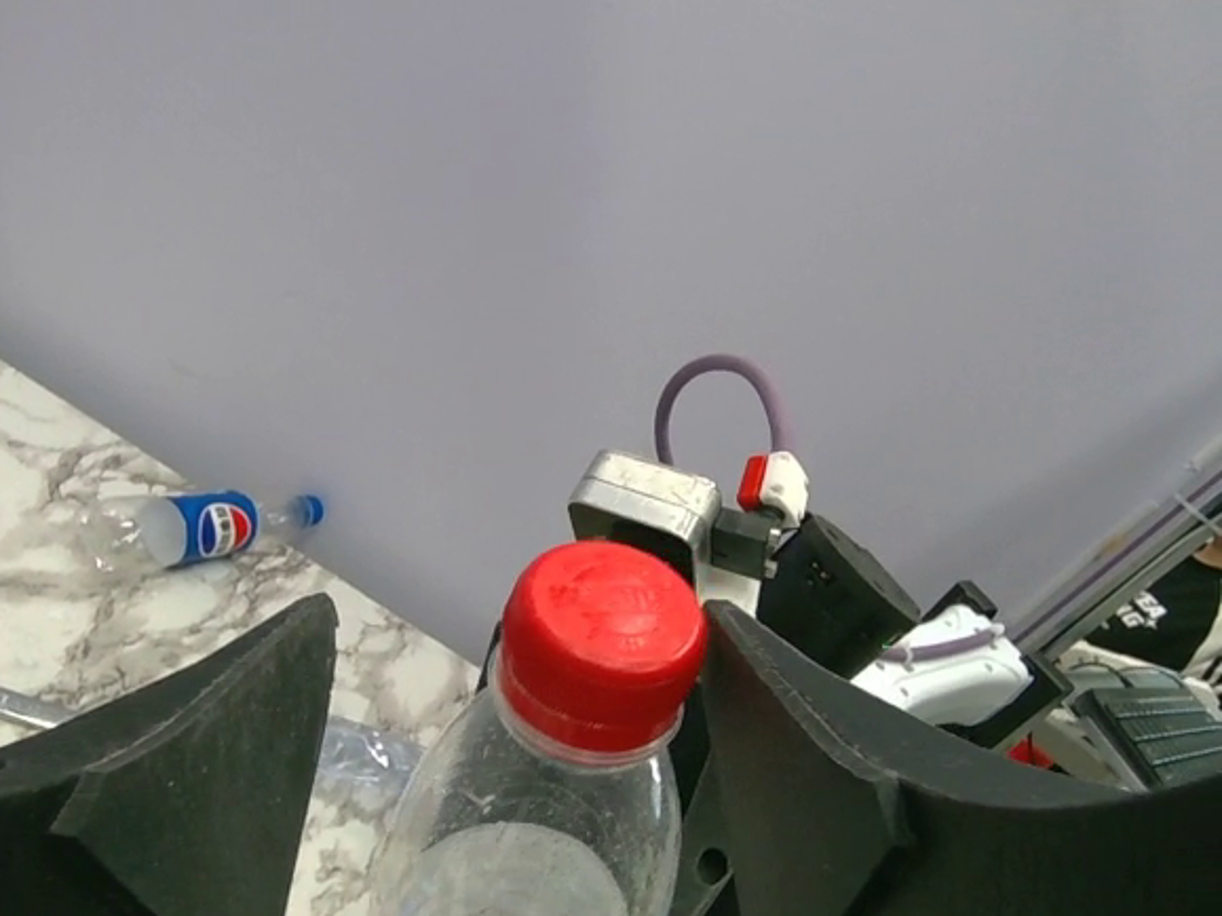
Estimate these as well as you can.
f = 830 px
gripper aperture needed for the red cap at [604, 627]? Answer in a sentence. -> It measures about 3.1 cm.
Depth-wise, the red cap at [604, 627] or the blue cap at [315, 511]: which comes first? Answer in a sentence. -> The red cap is the nearer one.
Estimate the distance that separates the bottle at [526, 866] and the blue cap at [315, 511]. Answer in a sentence. -> My estimate is 72.1 cm.
